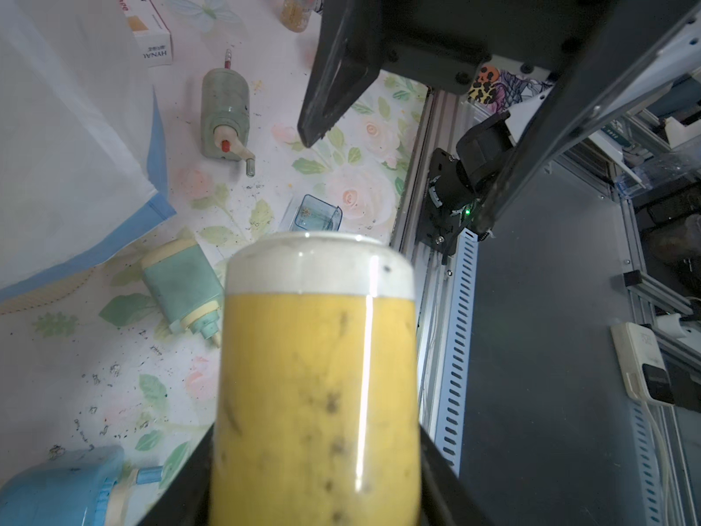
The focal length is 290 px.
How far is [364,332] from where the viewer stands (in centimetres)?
6.2

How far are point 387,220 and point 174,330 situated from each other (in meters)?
0.334

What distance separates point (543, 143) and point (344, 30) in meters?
0.087

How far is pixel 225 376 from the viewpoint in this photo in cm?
6.2

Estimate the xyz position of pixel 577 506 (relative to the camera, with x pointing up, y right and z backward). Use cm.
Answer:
(-30.9, 30.5, -45.0)

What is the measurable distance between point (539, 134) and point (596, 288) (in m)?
0.688

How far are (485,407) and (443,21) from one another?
44.0 centimetres

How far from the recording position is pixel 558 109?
103 millimetres

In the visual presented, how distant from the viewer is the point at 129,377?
0.271 meters

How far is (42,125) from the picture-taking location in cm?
12.0

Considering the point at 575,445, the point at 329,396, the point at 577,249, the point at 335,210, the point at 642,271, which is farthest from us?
the point at 642,271

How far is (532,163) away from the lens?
0.365 feet

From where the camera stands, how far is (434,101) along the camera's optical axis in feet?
2.063

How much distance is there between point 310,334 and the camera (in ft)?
0.186

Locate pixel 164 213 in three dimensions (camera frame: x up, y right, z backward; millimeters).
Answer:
(38, -152, -223)

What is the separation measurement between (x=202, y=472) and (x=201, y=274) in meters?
0.224

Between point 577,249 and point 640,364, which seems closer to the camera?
point 640,364

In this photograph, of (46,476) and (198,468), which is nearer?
(198,468)

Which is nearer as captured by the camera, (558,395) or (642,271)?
(558,395)

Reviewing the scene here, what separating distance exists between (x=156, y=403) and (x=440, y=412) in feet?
1.101

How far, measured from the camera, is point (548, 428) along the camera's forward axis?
0.474 m

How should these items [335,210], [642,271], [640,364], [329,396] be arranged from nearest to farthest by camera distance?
[329,396], [335,210], [640,364], [642,271]

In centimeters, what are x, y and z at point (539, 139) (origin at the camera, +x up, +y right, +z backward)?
(4.0, 6.3, -10.8)
